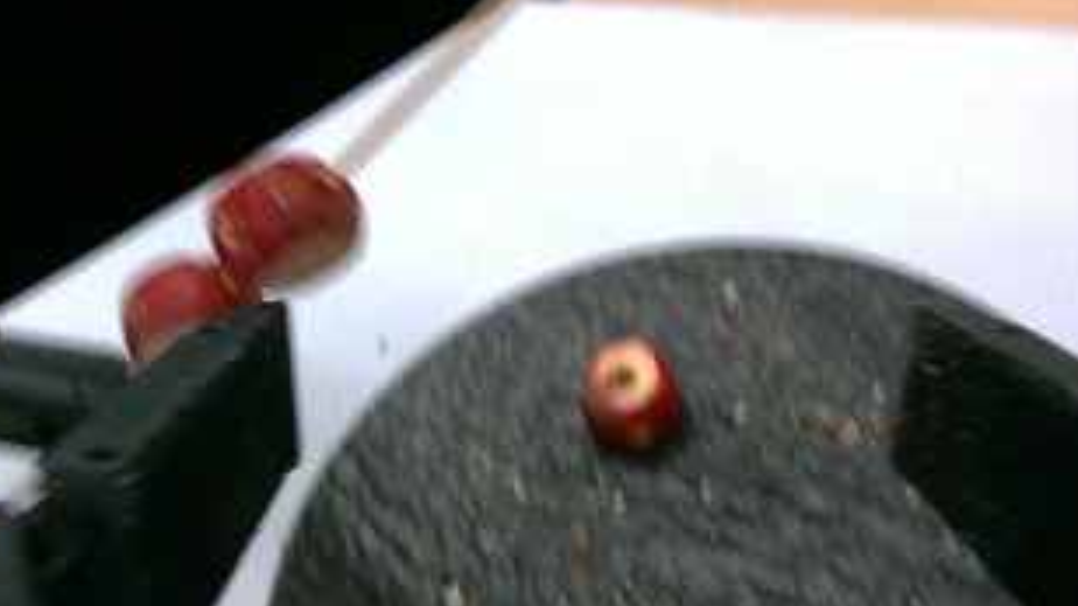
Give your best guess for how wide the loose red fruit is.
The estimated width of the loose red fruit is 0.03 meters.
what is distance of the round black textured plate to the camera
Along the camera's viewing axis, the round black textured plate is 0.18 meters out.
Measure how far the round black textured plate at (764,555) and the loose red fruit at (631,394) are from each other.
A string stretched from the round black textured plate to the loose red fruit would measure 0.05 meters.
